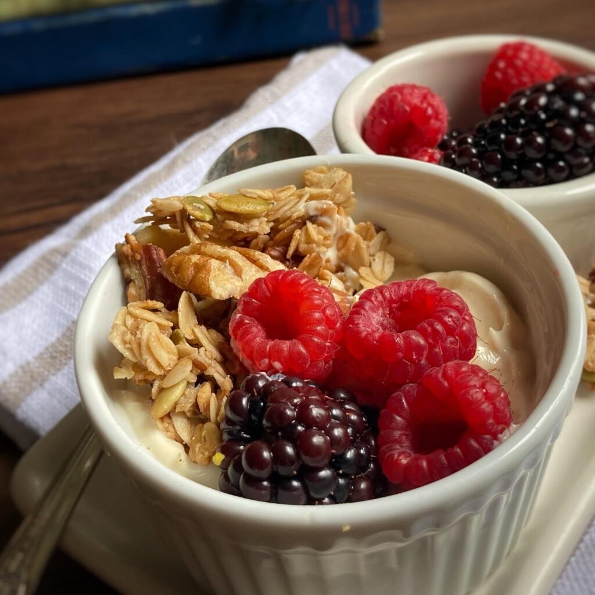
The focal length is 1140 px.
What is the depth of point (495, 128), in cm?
24.6
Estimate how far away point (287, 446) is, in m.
0.179
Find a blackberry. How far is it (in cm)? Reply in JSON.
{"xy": [297, 444], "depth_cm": 18.0}
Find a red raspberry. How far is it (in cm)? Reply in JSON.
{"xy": [402, 337], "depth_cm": 19.3}
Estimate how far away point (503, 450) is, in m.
0.176
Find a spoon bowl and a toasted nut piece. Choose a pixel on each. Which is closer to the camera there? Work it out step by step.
Spoon bowl: pixel (259, 151), depth: about 26.6 cm
Toasted nut piece: pixel (217, 269), depth: about 20.6 cm
Comparison: 20.6 < 26.6
Closer: toasted nut piece
